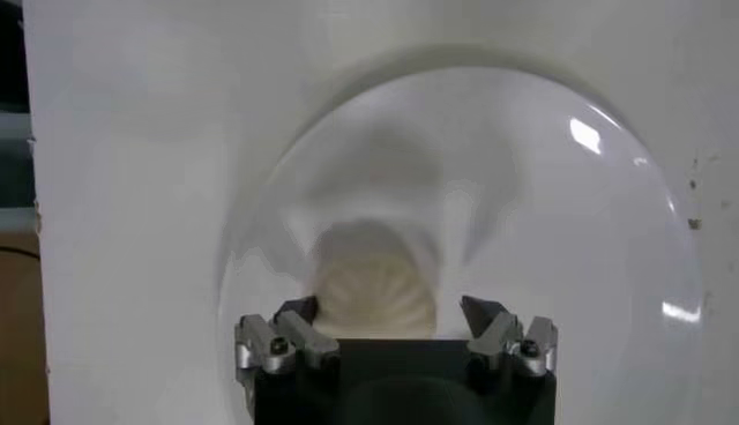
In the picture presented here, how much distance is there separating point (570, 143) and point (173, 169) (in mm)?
258

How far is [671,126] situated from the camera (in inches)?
10.94

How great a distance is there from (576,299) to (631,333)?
50mm

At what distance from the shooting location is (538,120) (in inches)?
9.71

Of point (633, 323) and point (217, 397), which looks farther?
point (633, 323)

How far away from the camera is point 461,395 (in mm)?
127

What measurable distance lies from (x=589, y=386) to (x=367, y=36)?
292 mm

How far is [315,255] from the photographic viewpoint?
241 millimetres

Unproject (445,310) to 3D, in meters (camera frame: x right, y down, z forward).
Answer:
(0.049, 0.065, 0.258)

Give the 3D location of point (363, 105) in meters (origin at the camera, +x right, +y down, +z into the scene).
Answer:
(-0.006, -0.065, 0.227)

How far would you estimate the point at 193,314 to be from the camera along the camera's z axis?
9.45 inches

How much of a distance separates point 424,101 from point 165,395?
0.25m

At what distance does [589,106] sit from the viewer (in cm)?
24.4

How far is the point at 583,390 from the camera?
0.27 m

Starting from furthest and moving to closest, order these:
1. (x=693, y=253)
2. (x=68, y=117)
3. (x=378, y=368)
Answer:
(x=693, y=253) > (x=68, y=117) > (x=378, y=368)

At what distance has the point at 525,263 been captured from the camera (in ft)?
0.86

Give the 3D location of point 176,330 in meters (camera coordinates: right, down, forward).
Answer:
(-0.126, 0.074, 0.239)

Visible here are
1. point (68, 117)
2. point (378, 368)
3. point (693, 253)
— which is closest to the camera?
point (378, 368)

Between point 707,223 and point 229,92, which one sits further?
point 707,223

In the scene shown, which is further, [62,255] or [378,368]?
[62,255]

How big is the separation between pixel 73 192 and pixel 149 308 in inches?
3.34

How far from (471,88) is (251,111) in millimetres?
140

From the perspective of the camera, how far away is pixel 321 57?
0.24 m
